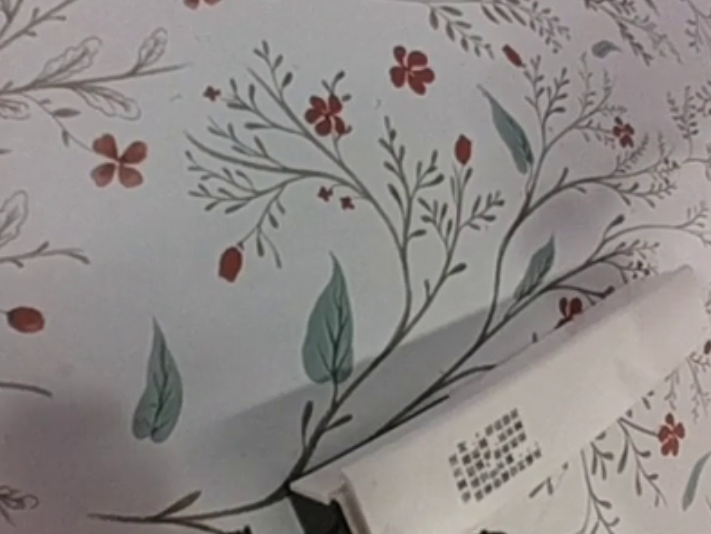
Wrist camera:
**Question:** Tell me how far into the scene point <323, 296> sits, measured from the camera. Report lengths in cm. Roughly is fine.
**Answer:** 15 centimeters.

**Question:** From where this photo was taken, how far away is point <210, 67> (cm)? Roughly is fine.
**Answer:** 15 centimeters.

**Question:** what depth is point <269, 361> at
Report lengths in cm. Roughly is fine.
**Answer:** 14 centimeters.

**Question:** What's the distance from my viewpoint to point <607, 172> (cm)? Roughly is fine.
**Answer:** 22 centimeters.

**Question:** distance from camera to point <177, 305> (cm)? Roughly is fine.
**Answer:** 14 centimeters.

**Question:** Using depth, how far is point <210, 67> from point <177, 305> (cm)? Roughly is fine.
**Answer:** 6 centimeters.

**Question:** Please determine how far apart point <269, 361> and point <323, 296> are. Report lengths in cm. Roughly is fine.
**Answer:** 2 centimeters.

